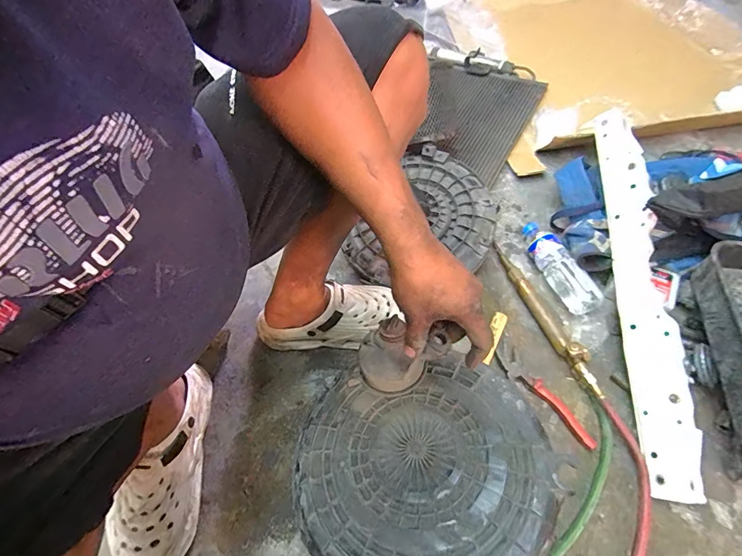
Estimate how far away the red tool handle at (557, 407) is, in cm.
62.7
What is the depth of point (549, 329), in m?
0.70
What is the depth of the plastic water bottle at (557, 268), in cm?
76.8
